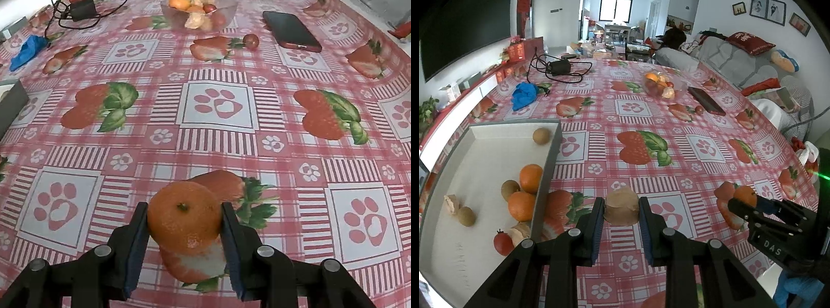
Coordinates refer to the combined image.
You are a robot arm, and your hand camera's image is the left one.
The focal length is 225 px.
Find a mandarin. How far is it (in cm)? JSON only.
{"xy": [184, 216], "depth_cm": 9.6}
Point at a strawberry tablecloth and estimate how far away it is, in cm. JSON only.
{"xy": [218, 105], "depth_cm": 21.4}
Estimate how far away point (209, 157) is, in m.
0.178
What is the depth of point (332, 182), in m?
0.155
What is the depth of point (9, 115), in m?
0.225
